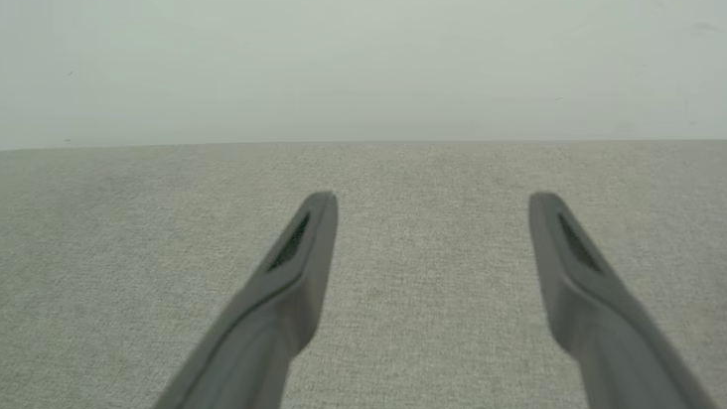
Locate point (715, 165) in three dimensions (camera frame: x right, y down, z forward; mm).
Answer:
(312, -34, 391)

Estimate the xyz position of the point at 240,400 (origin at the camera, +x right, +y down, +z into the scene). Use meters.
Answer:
(-0.016, 0.026, 0.068)

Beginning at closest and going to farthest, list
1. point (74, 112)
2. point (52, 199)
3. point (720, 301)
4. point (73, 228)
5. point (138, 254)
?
point (720, 301)
point (138, 254)
point (73, 228)
point (52, 199)
point (74, 112)

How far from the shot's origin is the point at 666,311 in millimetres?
265

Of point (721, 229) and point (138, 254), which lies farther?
point (138, 254)

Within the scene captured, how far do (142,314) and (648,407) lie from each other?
321 millimetres

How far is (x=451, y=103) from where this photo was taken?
0.631m

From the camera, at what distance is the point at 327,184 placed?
1.425ft

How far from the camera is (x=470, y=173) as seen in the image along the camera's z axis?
421 mm

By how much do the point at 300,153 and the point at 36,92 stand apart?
0.531 metres

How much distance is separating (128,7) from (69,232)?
0.382 meters

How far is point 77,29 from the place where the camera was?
706 millimetres

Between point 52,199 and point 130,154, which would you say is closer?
point 52,199

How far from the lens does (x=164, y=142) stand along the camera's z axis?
776 millimetres

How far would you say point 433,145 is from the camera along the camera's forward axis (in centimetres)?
48.9

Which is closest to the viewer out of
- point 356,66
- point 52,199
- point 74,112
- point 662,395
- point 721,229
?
point 662,395

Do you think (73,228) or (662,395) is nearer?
(662,395)

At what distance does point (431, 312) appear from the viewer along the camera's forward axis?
29.0cm

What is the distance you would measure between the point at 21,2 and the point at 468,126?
64.2 centimetres

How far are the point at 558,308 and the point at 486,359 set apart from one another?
0.188m

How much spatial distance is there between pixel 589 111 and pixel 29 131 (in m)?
0.864

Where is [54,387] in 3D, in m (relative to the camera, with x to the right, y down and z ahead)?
(-0.171, 0.101, 0.292)

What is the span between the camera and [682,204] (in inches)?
13.55
